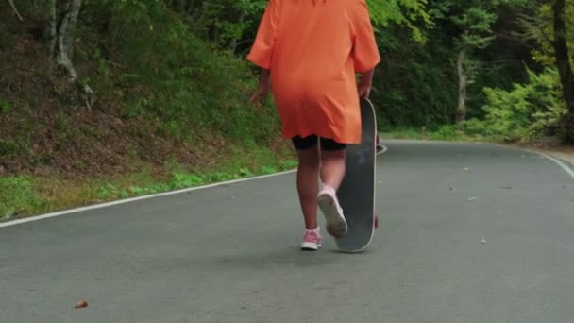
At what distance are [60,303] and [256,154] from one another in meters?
12.9

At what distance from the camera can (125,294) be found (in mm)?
4531

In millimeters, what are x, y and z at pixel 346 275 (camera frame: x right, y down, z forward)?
(345, 666, 5102)

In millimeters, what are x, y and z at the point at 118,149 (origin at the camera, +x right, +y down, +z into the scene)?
(-2459, -172, 12719)

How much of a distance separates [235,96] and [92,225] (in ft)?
40.1

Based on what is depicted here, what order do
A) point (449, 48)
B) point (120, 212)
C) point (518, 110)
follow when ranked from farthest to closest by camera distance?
point (449, 48) → point (518, 110) → point (120, 212)

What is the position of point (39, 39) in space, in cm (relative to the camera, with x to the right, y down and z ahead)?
(-392, -193, 1378)

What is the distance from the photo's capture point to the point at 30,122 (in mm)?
11586

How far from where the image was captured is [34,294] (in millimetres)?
4496

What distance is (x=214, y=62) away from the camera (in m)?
19.2

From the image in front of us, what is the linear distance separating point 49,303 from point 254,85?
17.1 metres

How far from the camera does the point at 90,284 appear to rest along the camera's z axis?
4754 millimetres

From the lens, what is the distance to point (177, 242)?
6.34 meters

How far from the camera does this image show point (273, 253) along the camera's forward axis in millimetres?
5887

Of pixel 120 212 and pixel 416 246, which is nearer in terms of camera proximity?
pixel 416 246

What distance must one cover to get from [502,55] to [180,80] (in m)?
35.5

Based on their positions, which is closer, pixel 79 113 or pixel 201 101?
pixel 79 113

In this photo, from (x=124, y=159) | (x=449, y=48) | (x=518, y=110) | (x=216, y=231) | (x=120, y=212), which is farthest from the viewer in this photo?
(x=449, y=48)

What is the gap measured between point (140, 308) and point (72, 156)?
7597 millimetres

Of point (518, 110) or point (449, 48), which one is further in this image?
point (449, 48)

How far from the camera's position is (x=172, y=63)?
58.6 feet

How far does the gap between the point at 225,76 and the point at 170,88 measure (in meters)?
2.90

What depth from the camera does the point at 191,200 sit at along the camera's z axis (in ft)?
31.0
